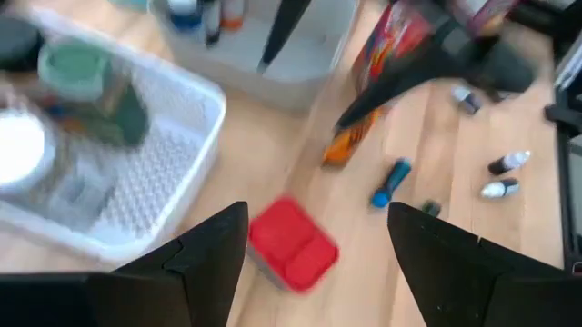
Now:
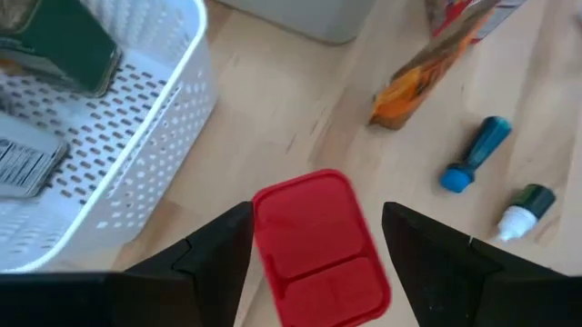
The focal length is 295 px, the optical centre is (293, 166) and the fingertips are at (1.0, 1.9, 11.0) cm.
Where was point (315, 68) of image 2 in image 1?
[285, 131]
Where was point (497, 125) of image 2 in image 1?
[403, 164]
